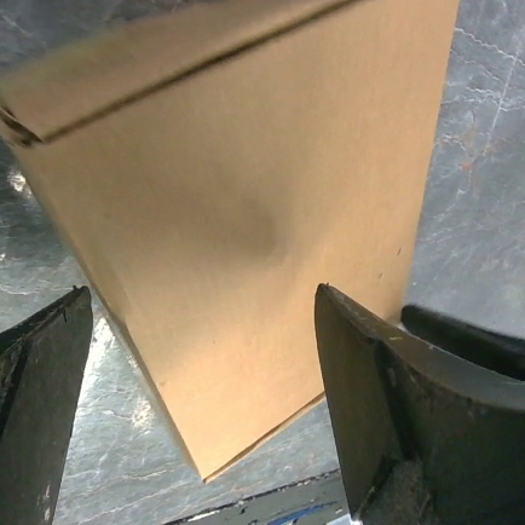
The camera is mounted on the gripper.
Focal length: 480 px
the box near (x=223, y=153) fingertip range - 0.05 m
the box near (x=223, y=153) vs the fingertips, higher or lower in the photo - higher
